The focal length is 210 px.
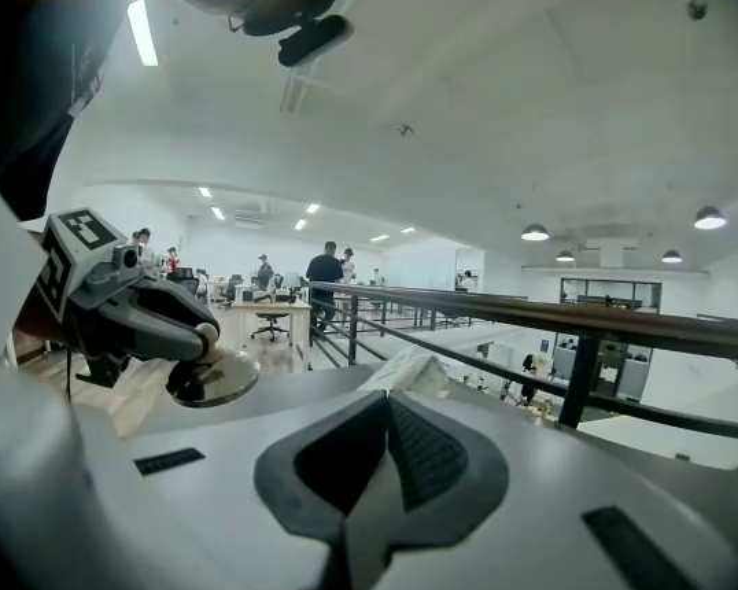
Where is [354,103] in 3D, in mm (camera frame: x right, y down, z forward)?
(-253, -2562, 2195)

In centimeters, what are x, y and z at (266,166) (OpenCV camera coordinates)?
(-141.4, -171.7, 242.6)

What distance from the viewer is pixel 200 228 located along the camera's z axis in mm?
5479

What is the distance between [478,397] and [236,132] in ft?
11.563

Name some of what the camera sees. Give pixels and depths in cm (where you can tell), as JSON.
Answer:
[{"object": "lid", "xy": [221, 383], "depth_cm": 16.1}, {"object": "tea bag", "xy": [410, 372]}]

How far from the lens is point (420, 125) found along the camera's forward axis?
7.948ft

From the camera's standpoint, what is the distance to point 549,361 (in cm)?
523.8

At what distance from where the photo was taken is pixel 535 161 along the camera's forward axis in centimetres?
242.6

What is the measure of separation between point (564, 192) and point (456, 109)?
284.8 centimetres

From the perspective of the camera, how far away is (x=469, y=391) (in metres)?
0.519

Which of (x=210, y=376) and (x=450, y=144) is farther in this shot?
(x=450, y=144)

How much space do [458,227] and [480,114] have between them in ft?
7.421

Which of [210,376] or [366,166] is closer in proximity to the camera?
[210,376]

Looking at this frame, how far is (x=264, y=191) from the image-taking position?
2.559 meters

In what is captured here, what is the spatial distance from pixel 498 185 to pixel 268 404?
4.575m

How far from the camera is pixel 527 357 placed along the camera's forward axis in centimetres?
567.7

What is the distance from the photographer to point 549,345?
5.410 m

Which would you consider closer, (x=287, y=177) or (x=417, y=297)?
(x=417, y=297)
